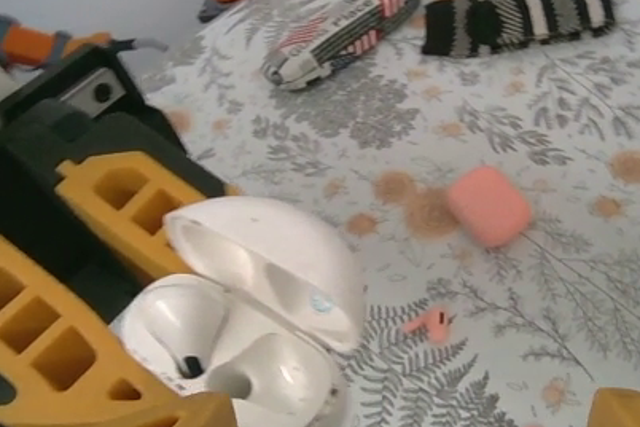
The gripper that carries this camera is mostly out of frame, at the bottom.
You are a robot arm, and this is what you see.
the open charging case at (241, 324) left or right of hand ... left
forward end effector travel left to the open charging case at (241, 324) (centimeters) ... 3.1
